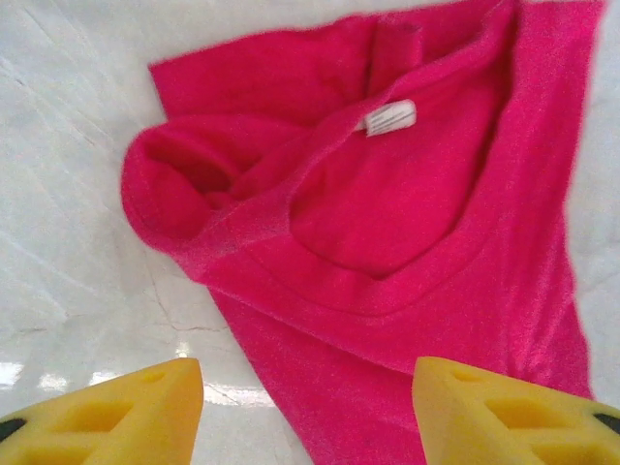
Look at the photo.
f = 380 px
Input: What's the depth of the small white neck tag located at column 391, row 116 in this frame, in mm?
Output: Around 183 mm
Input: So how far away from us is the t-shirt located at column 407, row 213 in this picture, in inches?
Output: Around 7.4 in
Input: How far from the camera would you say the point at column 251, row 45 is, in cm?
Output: Around 17.9 cm
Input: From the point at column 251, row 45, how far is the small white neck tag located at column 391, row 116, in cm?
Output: Around 7.5 cm
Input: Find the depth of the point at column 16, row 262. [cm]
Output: Around 16.2 cm
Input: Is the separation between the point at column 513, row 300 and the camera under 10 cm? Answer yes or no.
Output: No
